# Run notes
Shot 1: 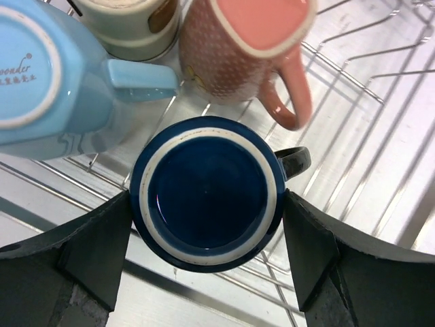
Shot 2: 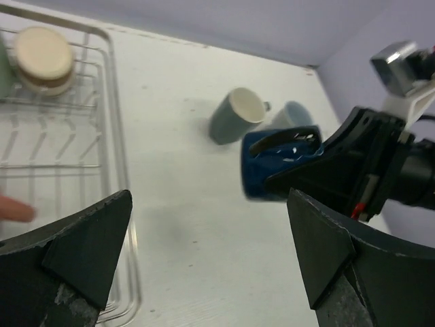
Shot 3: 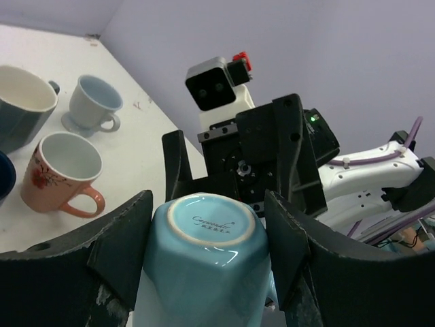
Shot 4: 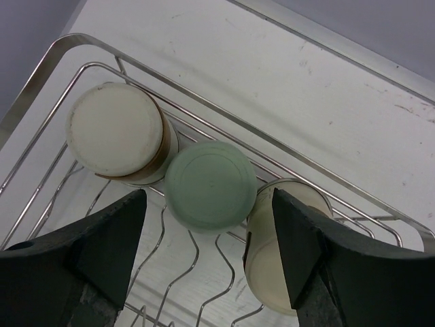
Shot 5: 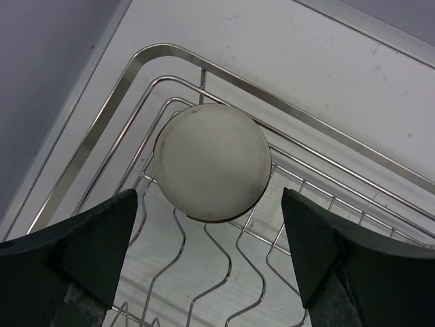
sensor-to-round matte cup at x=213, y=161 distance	14.1 centimeters
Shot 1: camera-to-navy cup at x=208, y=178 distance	13.6 centimeters
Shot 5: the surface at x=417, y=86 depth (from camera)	26.8 centimeters
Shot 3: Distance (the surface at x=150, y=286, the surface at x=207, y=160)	16.1 centimeters
